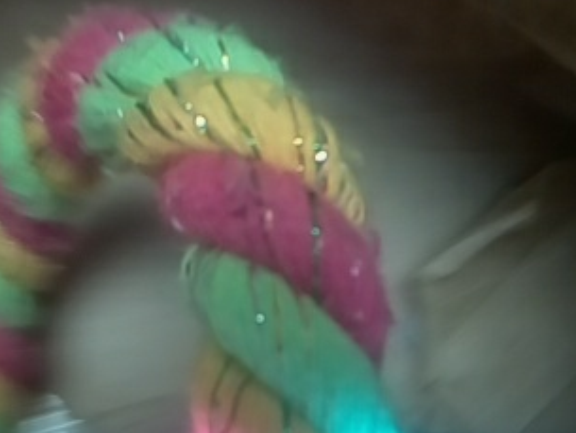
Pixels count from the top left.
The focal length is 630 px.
1. Estimate the distance from the camera to the point at (131, 377). Report lengths in mm. A rough figure will do. Digits only.
144
2. Has the point at (490, 212) got more than 200 millimetres of space between it and the camera?
No
3. So how far away from us is the point at (406, 165) in this picture? Report lengths in mm. A rough figure will do. Digits only.
158
4. how far away is the point at (463, 396) from the camera in this shot
Report lengths in mm. A rough figure will do. Digits only.
153
5. Estimate how far the point at (474, 157) lies from the point at (170, 261) in the physical scene. Report lengths in mm. A rough figure will do. Digits only.
81
6. Judge whether the point at (474, 157) lies more than 80 millimetres away from the camera.
Yes
